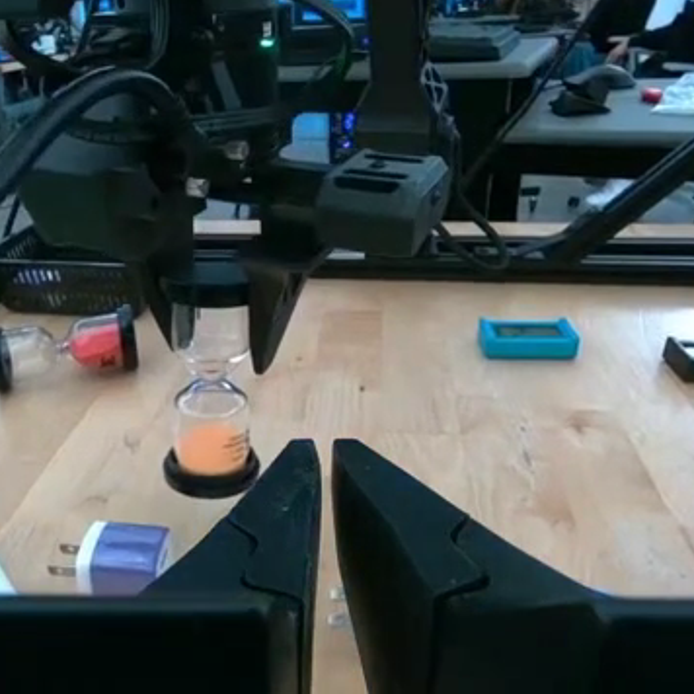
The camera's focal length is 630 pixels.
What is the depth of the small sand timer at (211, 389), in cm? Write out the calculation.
Actual span: about 10.8 cm
Edges: (211, 264), (211, 498)
Apparent span = 498 - 264 = 234 px
Distance from the camera = focal length * actual span / apparent span = 630 * 10.8 / 234 = 29.1 cm
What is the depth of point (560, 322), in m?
0.450
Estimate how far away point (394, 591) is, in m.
0.072
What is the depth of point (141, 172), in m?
0.173
